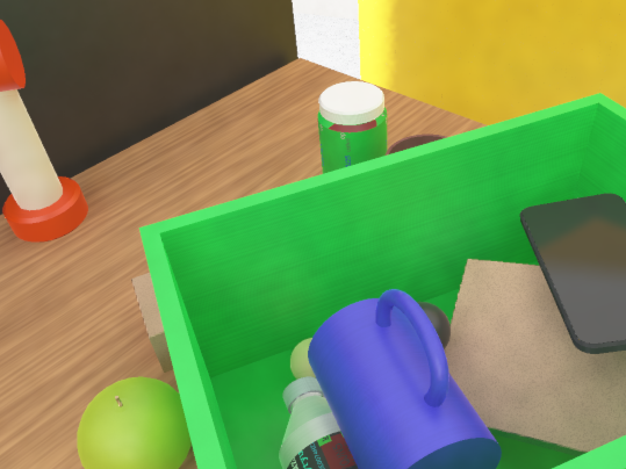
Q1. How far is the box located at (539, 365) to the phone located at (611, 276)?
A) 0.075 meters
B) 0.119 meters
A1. A

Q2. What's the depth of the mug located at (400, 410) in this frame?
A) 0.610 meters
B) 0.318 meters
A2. B

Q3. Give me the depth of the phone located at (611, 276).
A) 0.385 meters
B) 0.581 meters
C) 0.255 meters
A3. A

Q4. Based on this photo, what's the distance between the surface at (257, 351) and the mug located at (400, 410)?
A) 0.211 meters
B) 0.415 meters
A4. A

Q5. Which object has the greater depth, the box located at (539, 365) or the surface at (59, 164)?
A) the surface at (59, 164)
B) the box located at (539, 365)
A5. A

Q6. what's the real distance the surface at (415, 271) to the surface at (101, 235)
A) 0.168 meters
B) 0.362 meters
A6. B

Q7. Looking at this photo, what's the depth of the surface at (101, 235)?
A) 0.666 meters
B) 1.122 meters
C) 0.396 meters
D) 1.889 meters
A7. A

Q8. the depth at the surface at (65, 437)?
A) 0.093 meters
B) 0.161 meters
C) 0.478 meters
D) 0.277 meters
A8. C

